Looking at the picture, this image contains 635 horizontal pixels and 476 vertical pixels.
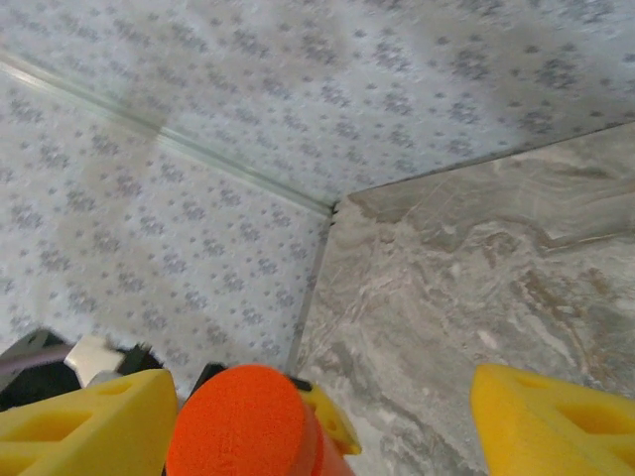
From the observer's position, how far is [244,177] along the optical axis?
86.5 cm

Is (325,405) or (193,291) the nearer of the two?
(325,405)

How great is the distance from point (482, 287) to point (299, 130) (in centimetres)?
37.9

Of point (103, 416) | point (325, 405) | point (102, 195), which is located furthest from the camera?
point (102, 195)

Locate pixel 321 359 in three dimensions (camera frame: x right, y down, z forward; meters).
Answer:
(0.006, 0.233, 0.746)

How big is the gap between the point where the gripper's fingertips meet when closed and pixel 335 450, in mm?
86

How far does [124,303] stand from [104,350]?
0.611 metres

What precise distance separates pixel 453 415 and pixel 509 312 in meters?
0.143

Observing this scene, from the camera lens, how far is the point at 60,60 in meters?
0.635

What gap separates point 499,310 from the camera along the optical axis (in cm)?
47.0

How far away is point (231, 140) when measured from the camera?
29.99 inches

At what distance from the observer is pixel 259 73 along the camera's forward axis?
53.3 cm

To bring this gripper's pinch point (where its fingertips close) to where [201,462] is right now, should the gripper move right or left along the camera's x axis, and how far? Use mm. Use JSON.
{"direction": "left", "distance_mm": 39}

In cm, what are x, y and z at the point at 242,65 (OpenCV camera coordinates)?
(-10.4, -23.5, 52.6)

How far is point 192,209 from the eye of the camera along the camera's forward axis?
810 millimetres

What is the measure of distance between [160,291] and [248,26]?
52.8cm

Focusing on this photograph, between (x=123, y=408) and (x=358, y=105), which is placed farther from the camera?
(x=358, y=105)

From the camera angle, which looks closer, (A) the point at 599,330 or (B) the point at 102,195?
(A) the point at 599,330

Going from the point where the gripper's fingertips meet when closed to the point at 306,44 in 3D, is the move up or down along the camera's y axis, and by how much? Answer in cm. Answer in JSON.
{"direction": "up", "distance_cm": 26.4}

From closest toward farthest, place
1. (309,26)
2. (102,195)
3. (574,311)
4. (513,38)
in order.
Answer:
(513,38) < (574,311) < (309,26) < (102,195)

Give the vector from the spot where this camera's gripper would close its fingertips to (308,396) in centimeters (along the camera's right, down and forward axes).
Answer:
(-0.7, 4.7, 10.7)

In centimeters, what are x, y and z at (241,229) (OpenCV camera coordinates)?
(-17.1, -2.0, 86.1)

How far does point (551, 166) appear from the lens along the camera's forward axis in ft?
1.570

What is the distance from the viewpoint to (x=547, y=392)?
7.4 centimetres

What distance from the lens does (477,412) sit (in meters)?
0.091

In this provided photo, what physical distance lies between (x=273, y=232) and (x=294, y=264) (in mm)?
91

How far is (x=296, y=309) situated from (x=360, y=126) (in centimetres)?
48.4
